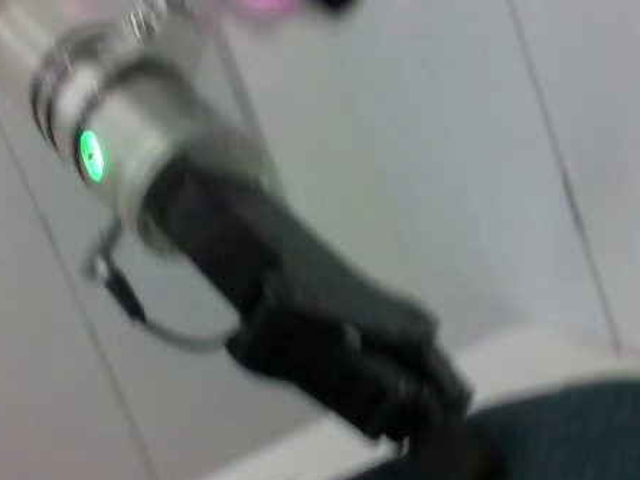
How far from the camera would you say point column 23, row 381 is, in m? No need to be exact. 1.35
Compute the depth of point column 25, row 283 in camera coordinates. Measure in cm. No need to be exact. 133
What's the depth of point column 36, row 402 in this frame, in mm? 1365
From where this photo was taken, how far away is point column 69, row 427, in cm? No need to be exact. 138
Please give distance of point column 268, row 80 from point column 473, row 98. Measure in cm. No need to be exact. 49
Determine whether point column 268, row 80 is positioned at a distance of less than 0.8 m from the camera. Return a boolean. false
